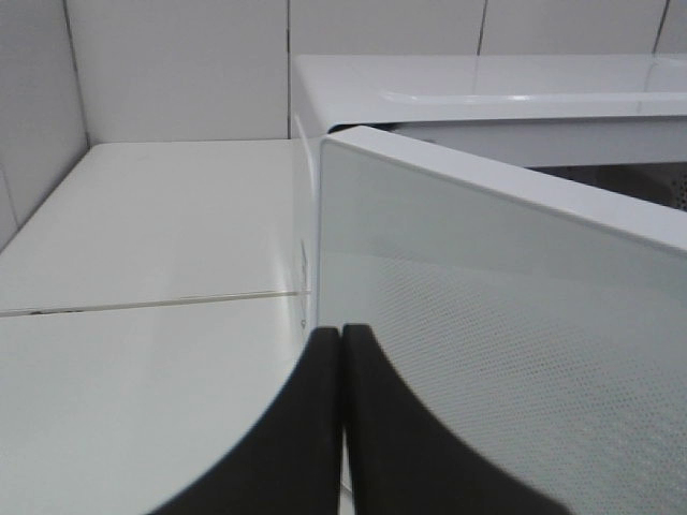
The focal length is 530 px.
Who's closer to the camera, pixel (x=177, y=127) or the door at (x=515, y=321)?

the door at (x=515, y=321)

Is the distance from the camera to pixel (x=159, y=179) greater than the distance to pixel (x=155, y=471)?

yes

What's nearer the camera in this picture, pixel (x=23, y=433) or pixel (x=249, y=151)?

pixel (x=23, y=433)

